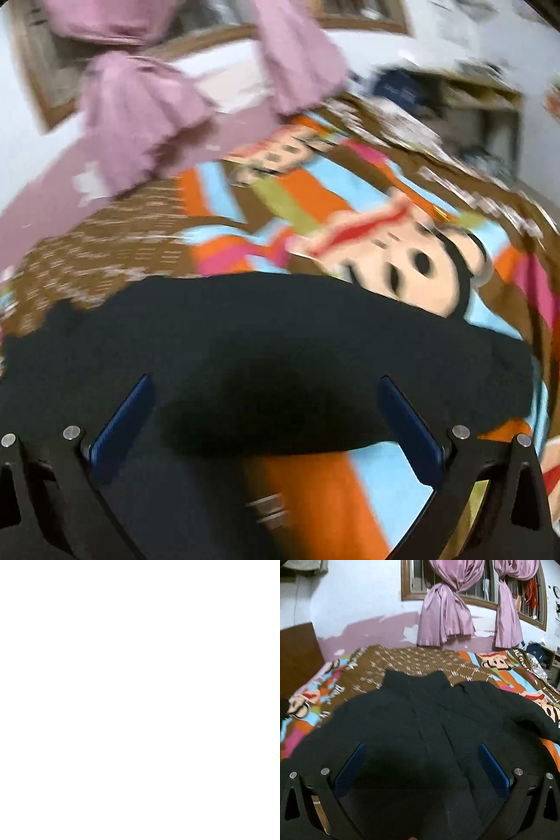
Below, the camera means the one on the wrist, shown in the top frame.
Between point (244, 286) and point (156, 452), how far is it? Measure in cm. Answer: 16.5 centimeters
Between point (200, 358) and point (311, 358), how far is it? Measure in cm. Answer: 8.8 centimeters
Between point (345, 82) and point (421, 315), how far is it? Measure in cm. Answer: 111.4 centimeters
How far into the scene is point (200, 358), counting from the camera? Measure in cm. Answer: 19.9 centimeters
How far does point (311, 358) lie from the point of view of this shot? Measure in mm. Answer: 190 millimeters
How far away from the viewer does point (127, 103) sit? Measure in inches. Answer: 24.7 inches
